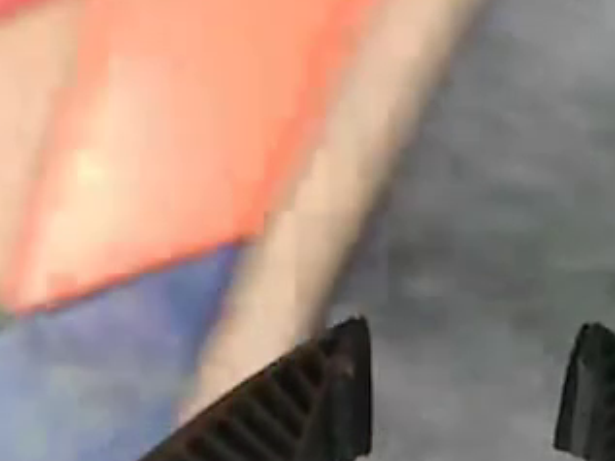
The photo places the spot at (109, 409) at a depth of 0.13 m.
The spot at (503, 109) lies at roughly 0.11 m from the camera.
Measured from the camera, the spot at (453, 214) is 0.12 m away.
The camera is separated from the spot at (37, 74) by 0.11 m.
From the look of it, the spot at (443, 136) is 0.12 m from the camera.
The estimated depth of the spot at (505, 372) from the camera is 0.13 m.
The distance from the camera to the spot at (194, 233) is 0.11 m.
